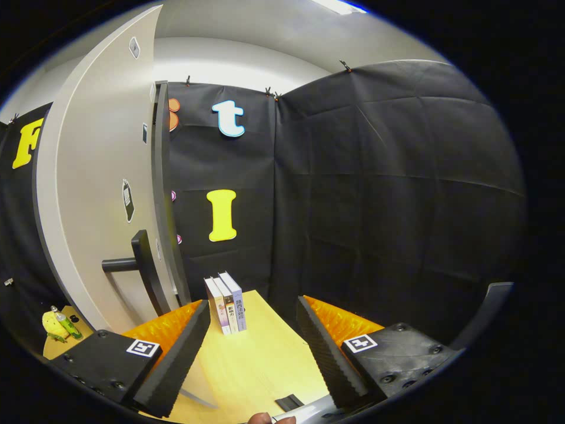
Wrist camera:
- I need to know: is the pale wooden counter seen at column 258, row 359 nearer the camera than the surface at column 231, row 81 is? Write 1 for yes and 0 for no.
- 1
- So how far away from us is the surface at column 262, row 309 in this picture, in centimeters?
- 74.2 cm.
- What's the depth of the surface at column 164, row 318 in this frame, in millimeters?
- 90 mm.
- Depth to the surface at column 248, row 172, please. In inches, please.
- 41.1 in.
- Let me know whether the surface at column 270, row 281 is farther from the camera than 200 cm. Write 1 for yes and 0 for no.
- 0
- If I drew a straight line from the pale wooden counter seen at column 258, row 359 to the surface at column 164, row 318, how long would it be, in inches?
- 23.0 in.
